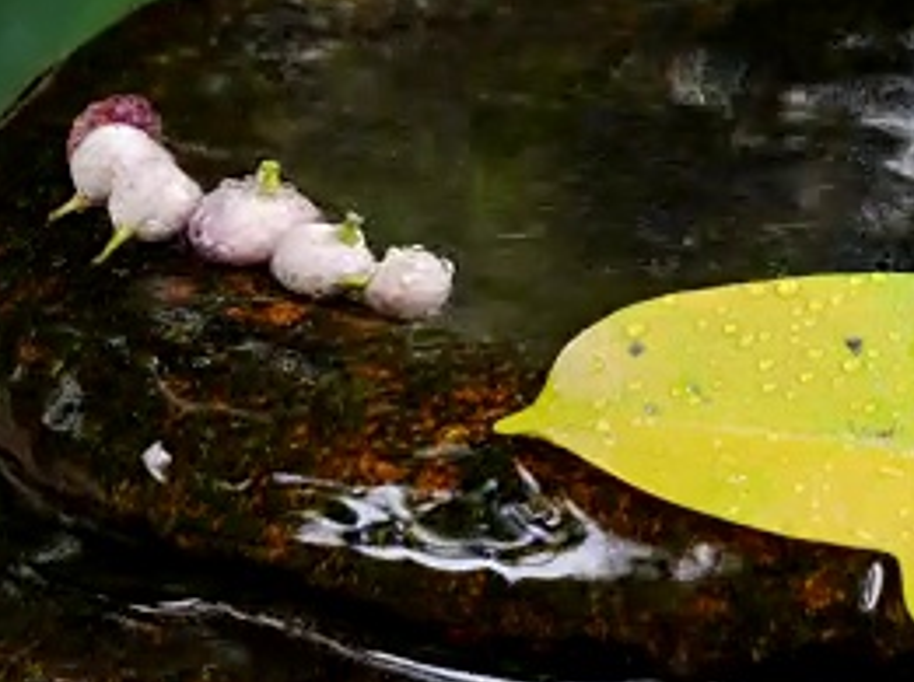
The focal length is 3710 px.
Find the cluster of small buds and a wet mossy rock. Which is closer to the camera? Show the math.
Cluster of small buds: at (236, 218), depth ≈ 49.0 cm
Wet mossy rock: at (912, 124), depth ≈ 54.3 cm
Comparison: 49.0 < 54.3
Closer: cluster of small buds
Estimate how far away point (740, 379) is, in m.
0.46
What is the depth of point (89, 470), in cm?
47.0
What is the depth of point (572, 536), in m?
0.45
